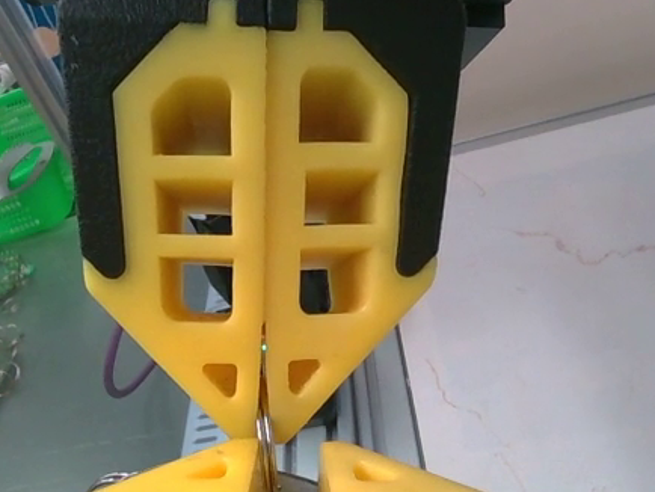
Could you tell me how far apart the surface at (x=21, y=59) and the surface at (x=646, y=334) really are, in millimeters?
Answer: 658 mm
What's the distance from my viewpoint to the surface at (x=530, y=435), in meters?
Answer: 0.37 m
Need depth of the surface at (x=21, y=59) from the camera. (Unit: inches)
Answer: 25 in
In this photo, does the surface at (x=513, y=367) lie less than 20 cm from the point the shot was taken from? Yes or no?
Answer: no
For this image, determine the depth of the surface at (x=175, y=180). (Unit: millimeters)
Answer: 79 mm
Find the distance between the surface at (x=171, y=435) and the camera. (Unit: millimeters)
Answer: 444 mm
